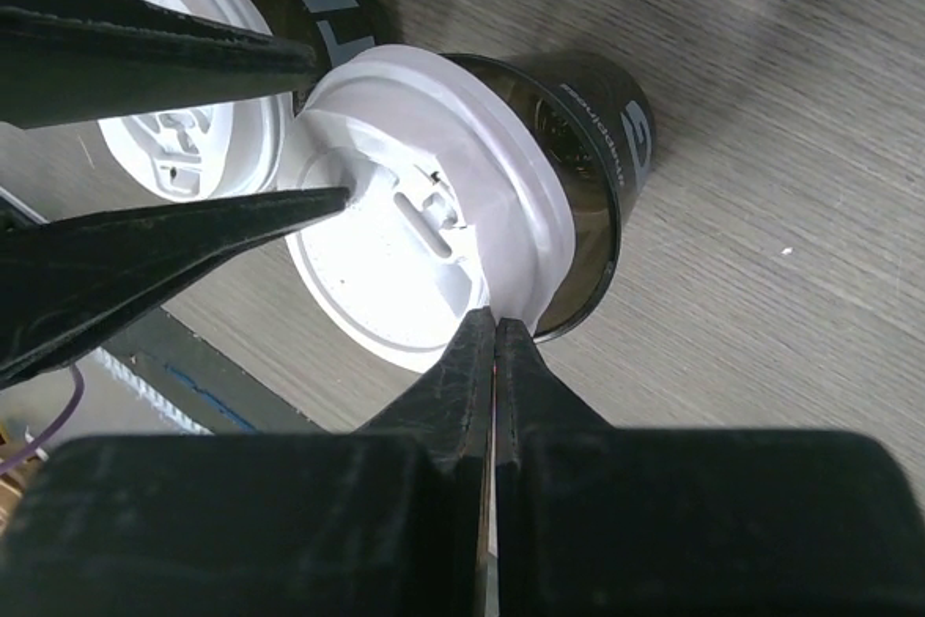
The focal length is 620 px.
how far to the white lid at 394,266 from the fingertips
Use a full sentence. The gap from the gripper tips to the white lid at 394,266 is around 33 mm.
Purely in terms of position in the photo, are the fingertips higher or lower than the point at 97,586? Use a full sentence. The fingertips are higher in the photo.
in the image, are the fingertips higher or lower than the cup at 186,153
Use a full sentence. In the image, the fingertips appear lower than the cup at 186,153.
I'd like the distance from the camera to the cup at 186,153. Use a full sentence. Measured from the camera, the cup at 186,153 is 219 mm away.
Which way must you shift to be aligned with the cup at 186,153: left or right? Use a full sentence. The cup at 186,153 is positioned to the gripper's left.
